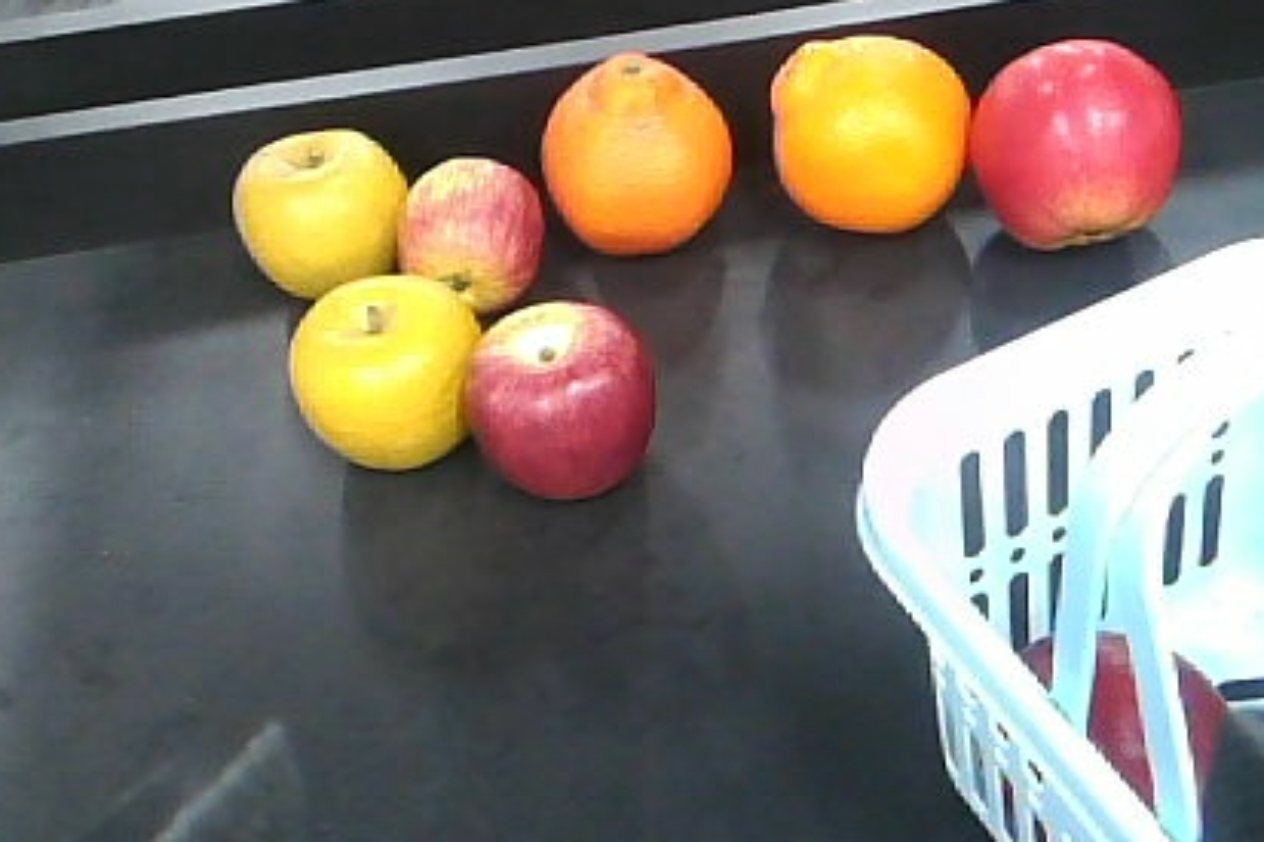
the orange located at (867, 105) measured width (cm): 8.7
